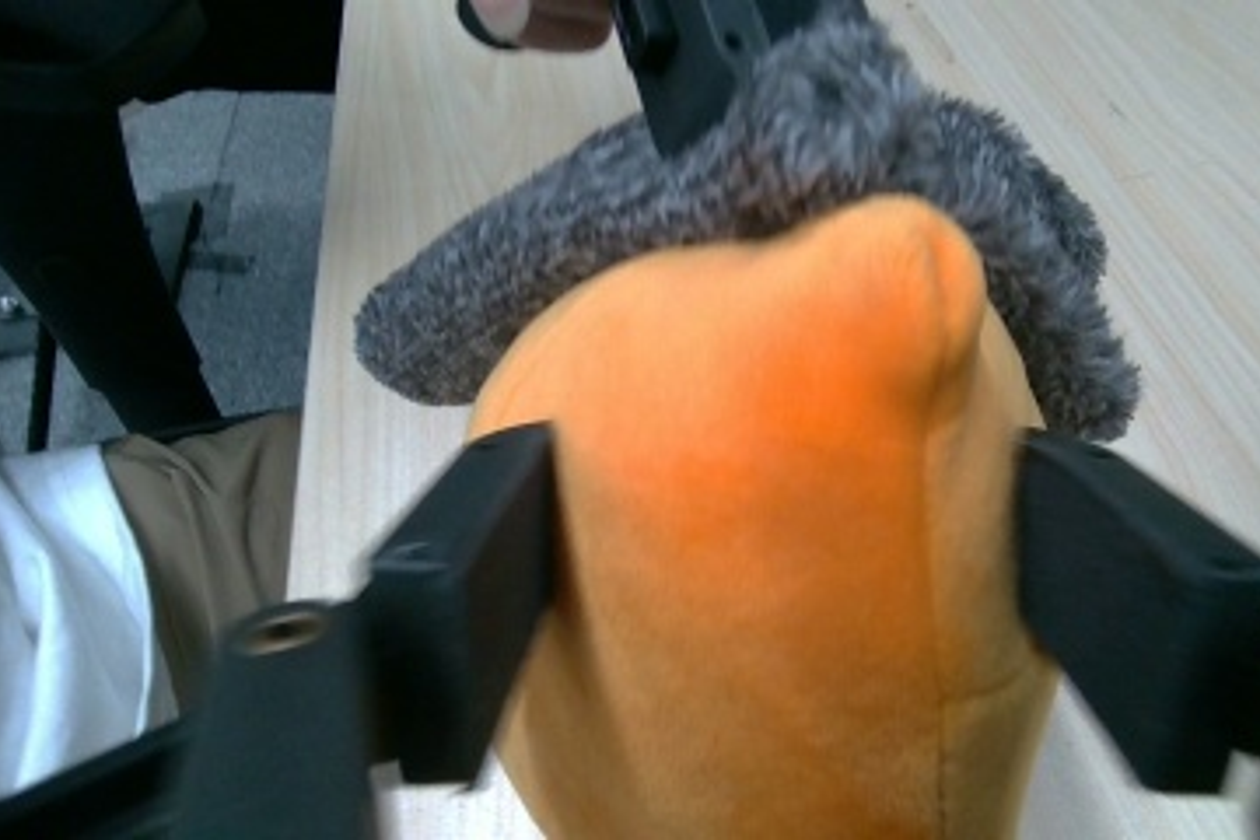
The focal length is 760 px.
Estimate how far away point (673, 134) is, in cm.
11.8
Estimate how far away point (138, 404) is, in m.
0.467
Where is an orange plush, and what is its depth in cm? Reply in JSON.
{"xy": [785, 687], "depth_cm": 8.3}
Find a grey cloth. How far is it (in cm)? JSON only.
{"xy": [838, 131], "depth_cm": 10.8}
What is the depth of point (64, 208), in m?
0.360
